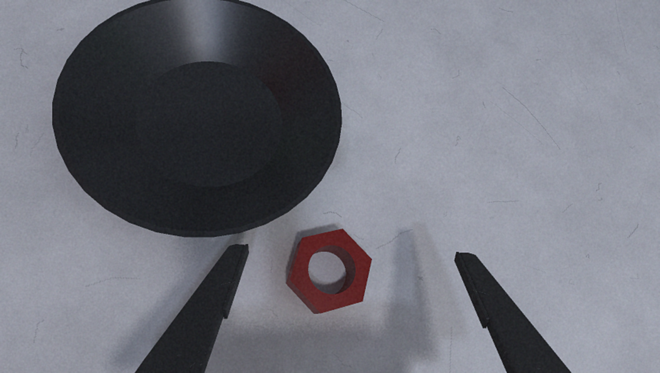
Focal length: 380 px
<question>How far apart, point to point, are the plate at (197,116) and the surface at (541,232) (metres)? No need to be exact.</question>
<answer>0.23 m</answer>
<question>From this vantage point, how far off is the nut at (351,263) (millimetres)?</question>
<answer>202 mm</answer>
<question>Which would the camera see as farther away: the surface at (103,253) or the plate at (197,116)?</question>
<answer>the plate at (197,116)</answer>
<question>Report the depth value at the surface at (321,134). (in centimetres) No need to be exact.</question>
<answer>22 cm</answer>
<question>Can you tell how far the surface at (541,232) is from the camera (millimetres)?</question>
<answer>251 mm</answer>
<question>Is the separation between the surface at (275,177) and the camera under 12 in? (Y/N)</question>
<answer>Y</answer>
